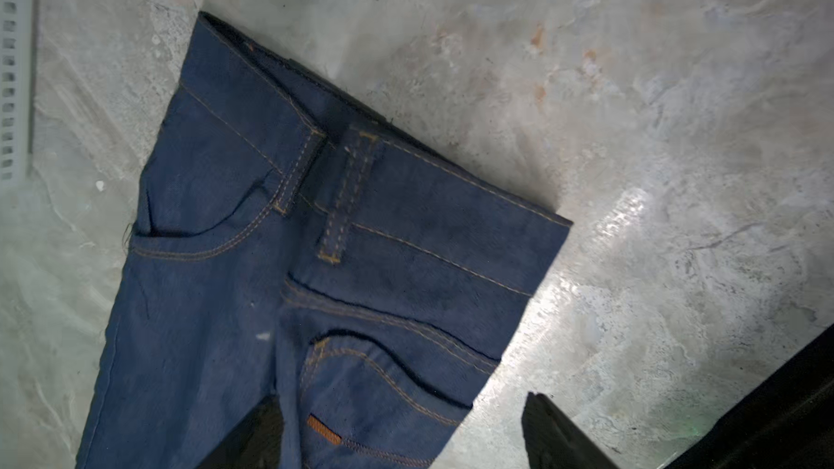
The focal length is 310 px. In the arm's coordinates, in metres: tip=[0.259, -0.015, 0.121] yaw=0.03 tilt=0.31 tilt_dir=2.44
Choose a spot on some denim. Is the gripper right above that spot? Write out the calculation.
Denim: at (399, 251)
Spot straight below the gripper: (435, 280)
Offset right in the image ≈ -0.022 m
Offset up in the image ≈ 0.016 m
Image right, in the arm's axes = (cos(yaw), sin(yaw)) = (cos(0.03), sin(0.03)) = (1.000, 0.030)
Image up, in the arm's axes = (-sin(yaw), cos(yaw)) = (-0.030, 1.000)
Move = offset right × image right + offset up × image up = -0.022 × (1.000, 0.030) + 0.016 × (-0.030, 1.000) = (-0.022, 0.015) m
New position = tip + move = (0.259, -0.015) + (-0.022, 0.015) = (0.237, 0.000) m
Distance to move = √((-0.022)² + 0.015²) = 0.027 m
Lined up (within 0.02 m)? 0.027 ≥ 0.02, so no
